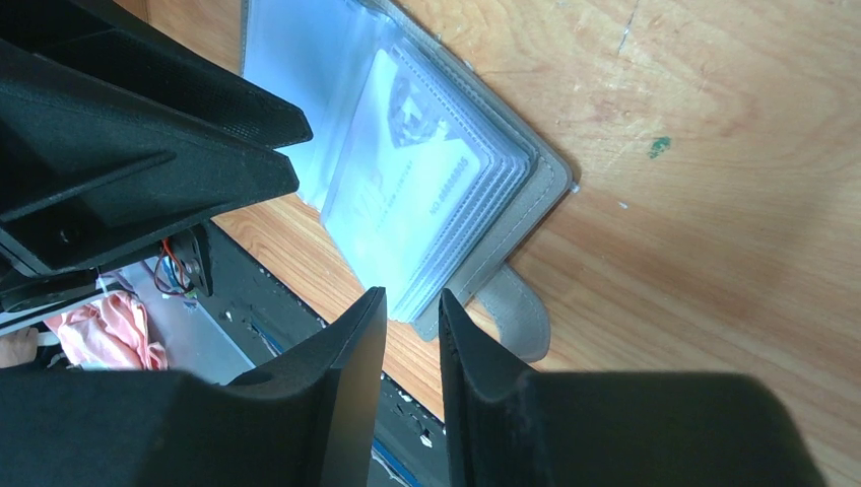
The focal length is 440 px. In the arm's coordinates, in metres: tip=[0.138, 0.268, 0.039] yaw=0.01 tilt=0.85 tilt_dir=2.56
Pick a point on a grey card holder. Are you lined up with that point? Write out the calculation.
Grey card holder: pixel (315, 41)
Going straight down, the gripper lands at: (433, 285)
Error right in the image ≈ -0.059 m
Error up in the image ≈ 0.080 m
Image right, in the arm's axes = (cos(yaw), sin(yaw)) = (cos(0.01), sin(0.01)) = (1.000, 0.010)
Image up, in the arm's axes = (-sin(yaw), cos(yaw)) = (-0.010, 1.000)
Move = error right × image right + error up × image up = -0.059 × (1.000, 0.010) + 0.080 × (-0.010, 1.000) = (-0.060, 0.079) m
New position = tip + move = (0.138, 0.268) + (-0.060, 0.079) = (0.078, 0.347) m
Distance to move = √((-0.060)² + 0.079²) = 0.099 m
Lined up (within 0.02 m)? 0.099 ≥ 0.02, so no
